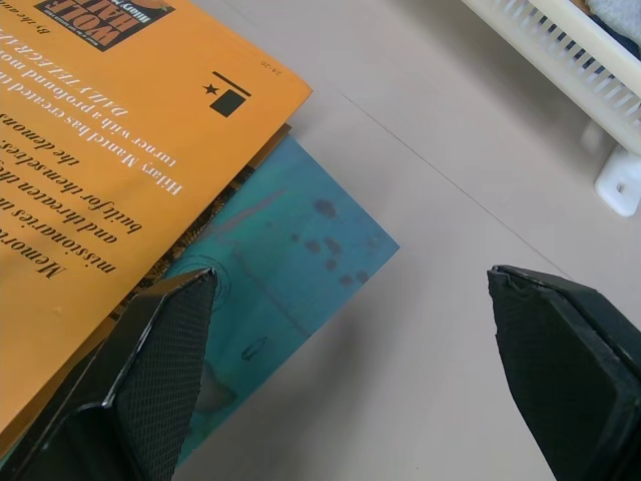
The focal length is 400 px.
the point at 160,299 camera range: 7.5 centimetres.
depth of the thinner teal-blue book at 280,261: 15.0 centimetres.
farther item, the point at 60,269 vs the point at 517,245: The point at 517,245.
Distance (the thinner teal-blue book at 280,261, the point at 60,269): 7.1 centimetres.
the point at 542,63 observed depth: 27.3 centimetres.
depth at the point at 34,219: 11.4 centimetres.
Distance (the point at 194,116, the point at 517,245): 23.1 centimetres.
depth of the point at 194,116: 15.4 centimetres.
